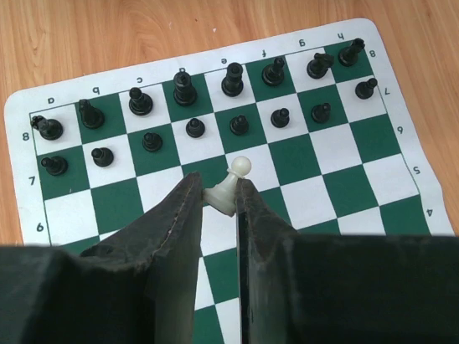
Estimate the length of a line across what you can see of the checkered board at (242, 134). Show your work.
True span ≈ 34.2 cm
Edge pixels: (9, 146), (413, 126)
Span in the image = √((413 - 9)² + (146 - 126)²) = 404 px
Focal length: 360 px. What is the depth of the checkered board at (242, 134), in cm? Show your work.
Depth = focal length · true span / span in the image = 360 · 34.2 / 404 = 30.5 cm
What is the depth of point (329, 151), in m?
0.31
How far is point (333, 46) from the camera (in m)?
0.33
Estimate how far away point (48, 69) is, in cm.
30.6
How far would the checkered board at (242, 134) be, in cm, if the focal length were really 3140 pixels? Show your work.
Depth = focal length · true span / span in the image = 3140 · 34.2 / 404 = 265.8 cm
